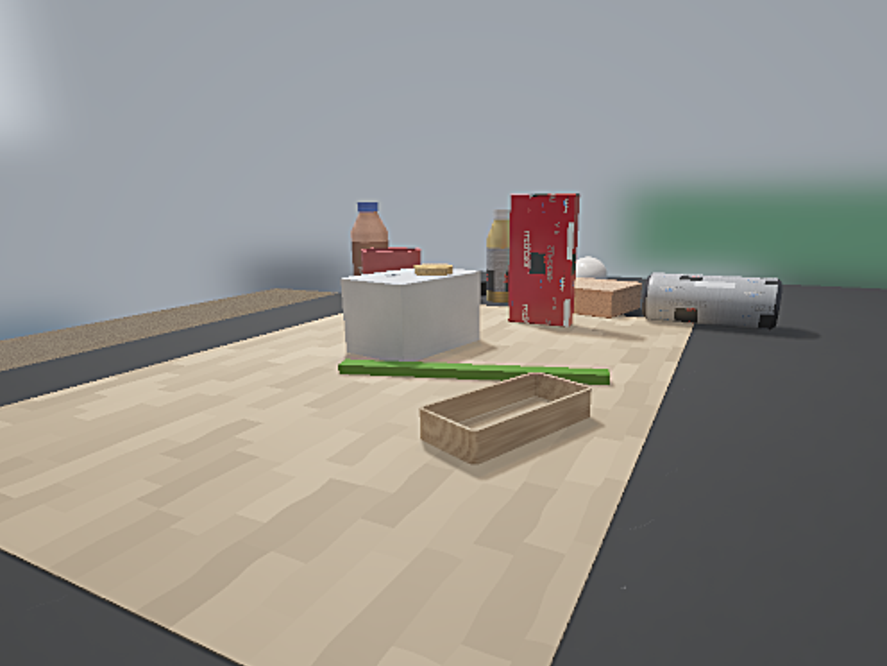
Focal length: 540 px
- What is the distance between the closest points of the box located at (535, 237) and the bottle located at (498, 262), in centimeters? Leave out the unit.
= 12
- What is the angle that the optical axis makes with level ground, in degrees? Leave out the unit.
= 13
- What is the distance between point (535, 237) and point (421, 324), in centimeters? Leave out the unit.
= 19
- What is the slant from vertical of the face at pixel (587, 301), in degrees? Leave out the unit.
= 0
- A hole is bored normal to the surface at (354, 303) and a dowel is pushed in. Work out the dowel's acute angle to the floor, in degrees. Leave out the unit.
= 0
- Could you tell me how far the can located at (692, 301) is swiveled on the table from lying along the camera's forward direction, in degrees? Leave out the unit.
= 60
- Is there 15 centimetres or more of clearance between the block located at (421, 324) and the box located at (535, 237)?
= no
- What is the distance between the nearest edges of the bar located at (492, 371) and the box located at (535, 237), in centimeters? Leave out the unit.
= 18
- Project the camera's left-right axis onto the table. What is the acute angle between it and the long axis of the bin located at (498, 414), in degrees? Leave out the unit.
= 40
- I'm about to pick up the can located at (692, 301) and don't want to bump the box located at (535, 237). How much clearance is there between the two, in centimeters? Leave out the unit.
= 8
